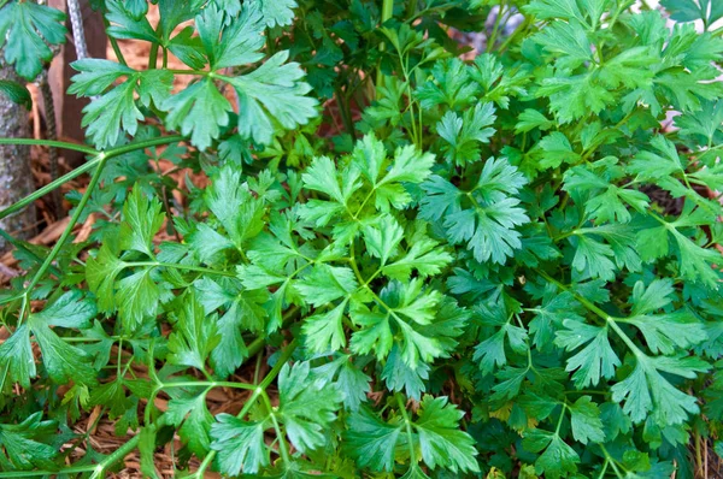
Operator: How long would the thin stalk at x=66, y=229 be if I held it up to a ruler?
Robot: 10.5 cm
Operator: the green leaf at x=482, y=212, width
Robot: 6.0 cm
